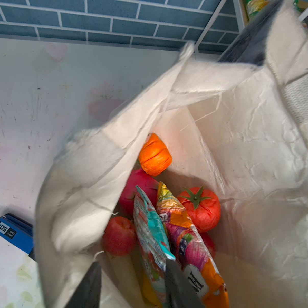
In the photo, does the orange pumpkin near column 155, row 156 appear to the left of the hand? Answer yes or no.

no

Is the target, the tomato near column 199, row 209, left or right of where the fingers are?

right

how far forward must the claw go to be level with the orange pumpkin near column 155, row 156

approx. 0.208 m

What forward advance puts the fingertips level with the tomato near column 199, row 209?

approx. 0.145 m

